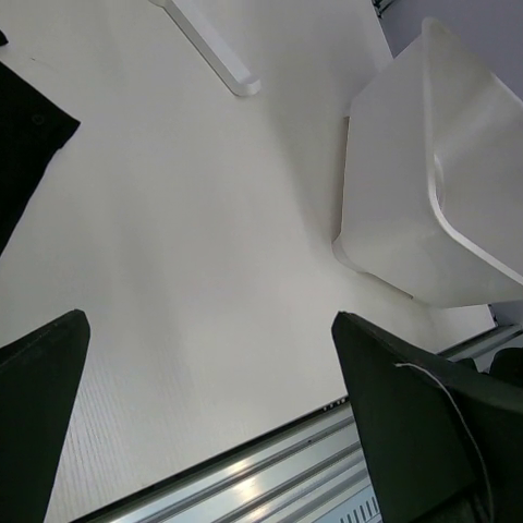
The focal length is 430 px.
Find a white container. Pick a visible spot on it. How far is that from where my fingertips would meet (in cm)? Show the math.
Where the fingertips would meet: pixel (213, 320), depth ≈ 14.9 cm
White container: pixel (433, 195), depth ≈ 43.2 cm
Forward = object depth - fingertip depth = 43.2 - 14.9 = 28.3 cm
Right of the fingertips ≈ 22.1 cm
Down from the fingertips ≈ -9.1 cm
Straight-line distance = sqrt(forward^2 + right^2 + down^2) = sqrt(28.3^2 + 22.1^2 + (-9.1)^2) = 37.0 cm
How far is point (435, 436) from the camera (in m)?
0.083
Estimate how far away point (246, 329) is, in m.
0.469
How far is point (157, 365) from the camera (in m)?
0.404
